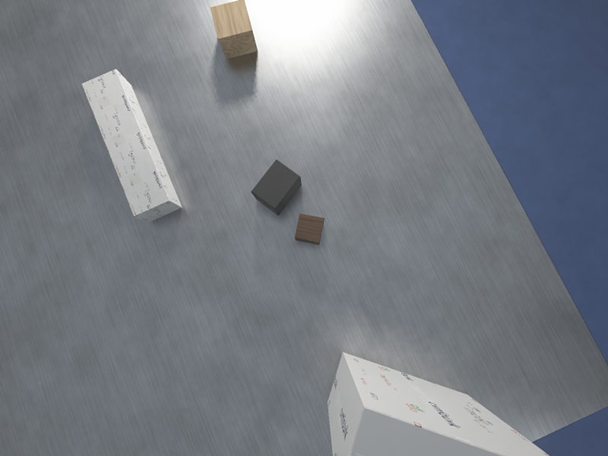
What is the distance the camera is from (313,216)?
1.498ft

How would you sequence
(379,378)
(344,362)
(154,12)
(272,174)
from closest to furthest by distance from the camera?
(379,378)
(344,362)
(272,174)
(154,12)

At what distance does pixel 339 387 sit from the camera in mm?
400

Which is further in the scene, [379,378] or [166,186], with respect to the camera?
[166,186]

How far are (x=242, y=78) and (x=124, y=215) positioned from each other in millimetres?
236

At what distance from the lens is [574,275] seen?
110.0cm

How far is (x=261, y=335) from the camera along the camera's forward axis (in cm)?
46.9

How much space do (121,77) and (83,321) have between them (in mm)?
306

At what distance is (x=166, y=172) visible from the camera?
0.493 m

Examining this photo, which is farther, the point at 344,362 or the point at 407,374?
the point at 407,374

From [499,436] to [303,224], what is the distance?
27.3cm

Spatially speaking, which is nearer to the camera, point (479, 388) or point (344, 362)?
point (344, 362)

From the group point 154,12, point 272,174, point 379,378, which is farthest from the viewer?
point 154,12

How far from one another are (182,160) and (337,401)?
13.50 inches

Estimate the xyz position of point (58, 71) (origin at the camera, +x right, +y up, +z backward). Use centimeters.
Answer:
(-33.2, 21.1, -52.4)

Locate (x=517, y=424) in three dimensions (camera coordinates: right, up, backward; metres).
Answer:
(0.247, -0.227, -0.447)

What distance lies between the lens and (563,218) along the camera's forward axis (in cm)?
112.3

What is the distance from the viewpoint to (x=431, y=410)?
31.6cm

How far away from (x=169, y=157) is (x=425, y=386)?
0.411 meters

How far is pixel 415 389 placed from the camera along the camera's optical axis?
14.96 inches

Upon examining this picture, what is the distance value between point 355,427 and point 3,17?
68.0 cm

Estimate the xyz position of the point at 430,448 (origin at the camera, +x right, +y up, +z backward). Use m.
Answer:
(0.084, -0.146, -0.257)

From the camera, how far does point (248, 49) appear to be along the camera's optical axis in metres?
0.511
